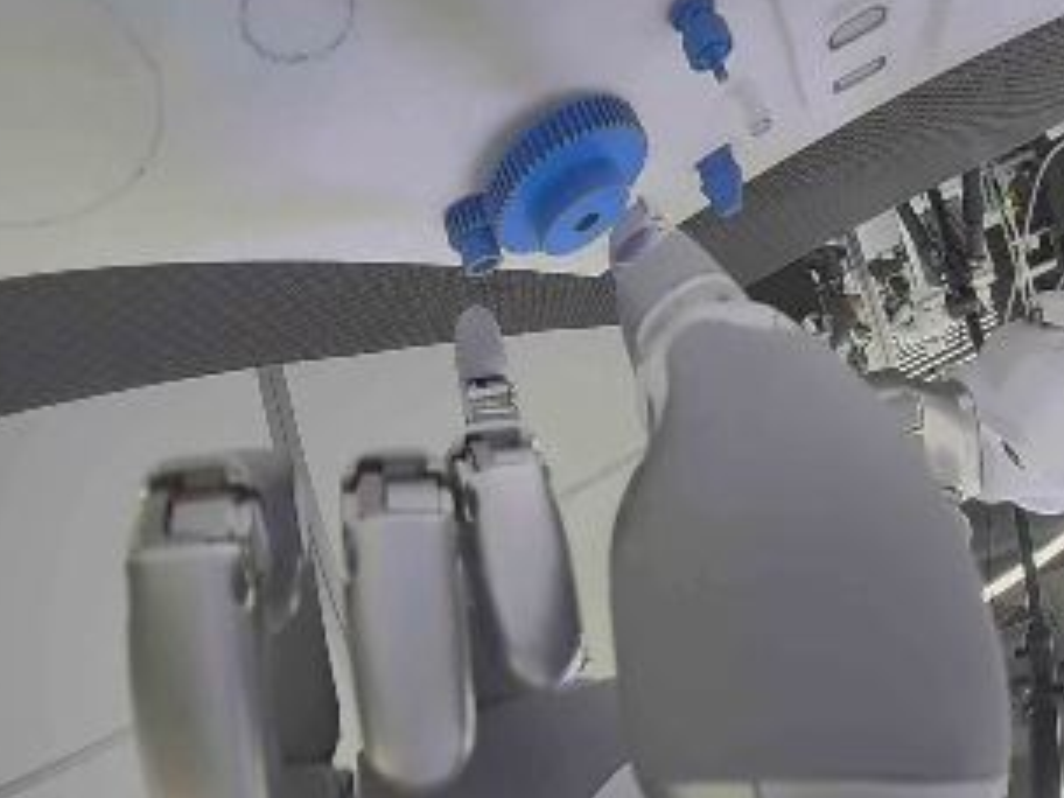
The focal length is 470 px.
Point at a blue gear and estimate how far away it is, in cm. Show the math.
Position in the image: (565, 180)
Endpoints: (495, 228), (643, 129)
Size in pixels = sqrt((643 - 495)**2 + (228 - 129)**2) = 178 px
Real size ~ 6.0 cm
Depth = focal length * real size / size in pixels = 470 * 6.0 / 178 = 15.8 cm
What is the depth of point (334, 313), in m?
0.22
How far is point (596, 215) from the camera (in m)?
0.17
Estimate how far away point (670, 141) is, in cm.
19.4
